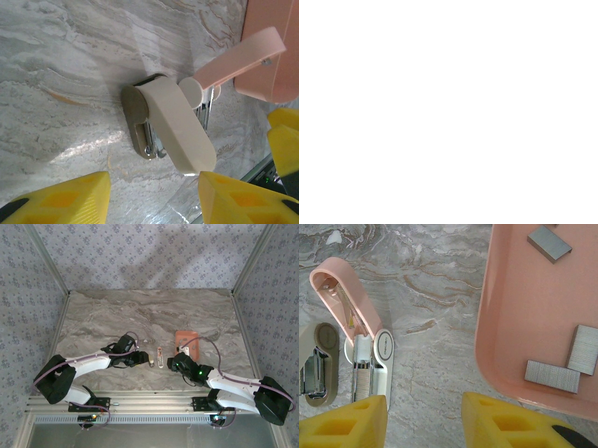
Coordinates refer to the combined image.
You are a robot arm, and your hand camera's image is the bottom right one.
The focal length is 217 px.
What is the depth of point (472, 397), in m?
0.085
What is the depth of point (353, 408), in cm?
7.7
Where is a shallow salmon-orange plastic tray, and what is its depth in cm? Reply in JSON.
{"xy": [515, 300], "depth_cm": 14.4}
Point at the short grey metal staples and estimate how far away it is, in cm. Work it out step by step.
Pixel: (552, 377)
Opposite edges: (549, 387), (555, 366)
Size in pixels = sqrt((555 - 549)**2 + (387 - 366)**2) = 22 px
Actual size ~ 1.2 cm
Depth = focal length * actual size / size in pixels = 217 * 1.2 / 22 = 11.8 cm
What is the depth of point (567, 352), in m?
0.125
